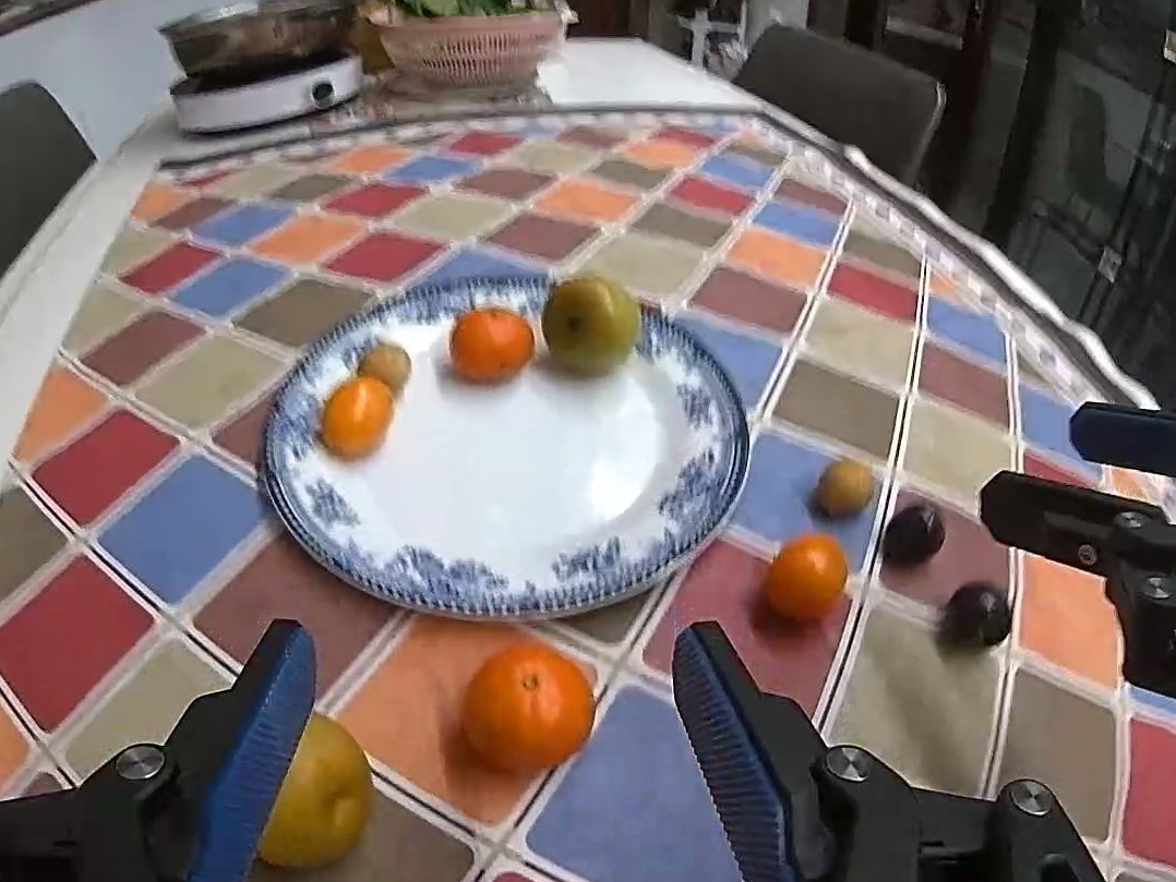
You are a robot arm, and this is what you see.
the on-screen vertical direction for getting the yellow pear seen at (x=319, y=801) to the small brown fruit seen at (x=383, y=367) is up
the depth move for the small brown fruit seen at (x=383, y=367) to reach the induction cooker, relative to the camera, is farther
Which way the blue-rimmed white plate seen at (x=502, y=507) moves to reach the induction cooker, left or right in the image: left.
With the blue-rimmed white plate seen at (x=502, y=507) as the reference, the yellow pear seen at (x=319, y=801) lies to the left in the picture.
